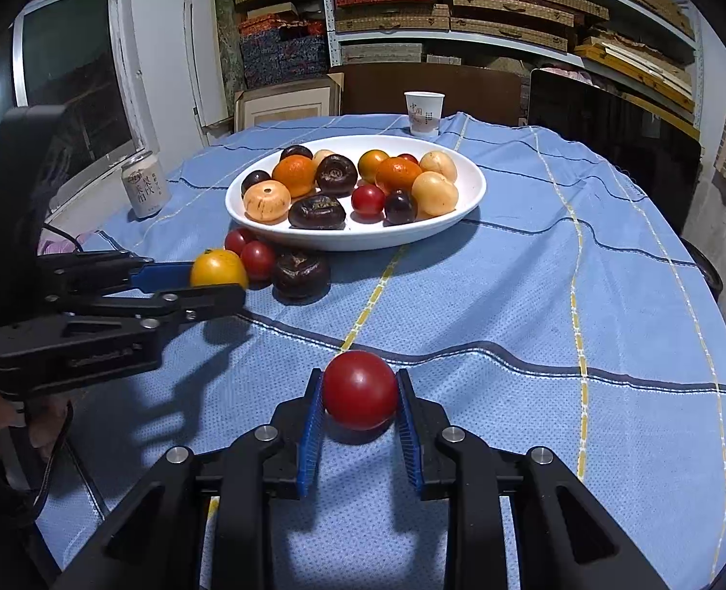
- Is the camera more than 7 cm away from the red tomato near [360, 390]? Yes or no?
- yes
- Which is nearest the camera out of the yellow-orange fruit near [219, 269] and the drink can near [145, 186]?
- That's the yellow-orange fruit.
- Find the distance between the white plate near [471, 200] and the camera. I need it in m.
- It's about 0.233 m away.
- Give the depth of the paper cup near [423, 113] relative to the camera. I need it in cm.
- Estimated at 45.4 cm.
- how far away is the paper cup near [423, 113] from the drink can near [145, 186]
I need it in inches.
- 18.4 in or so.
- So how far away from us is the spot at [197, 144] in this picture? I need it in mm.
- About 1286 mm from the camera.
